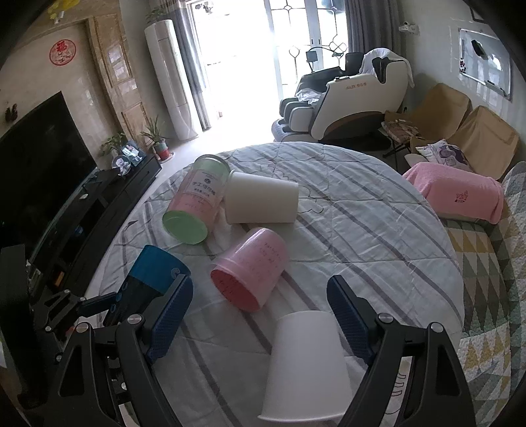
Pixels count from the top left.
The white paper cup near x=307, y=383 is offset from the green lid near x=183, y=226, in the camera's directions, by 124 millimeters to the right, 97 millimeters down and 144 millimeters back.
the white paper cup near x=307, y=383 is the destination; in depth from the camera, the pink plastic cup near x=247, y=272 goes closer
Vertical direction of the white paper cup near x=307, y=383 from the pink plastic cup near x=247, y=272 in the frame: down
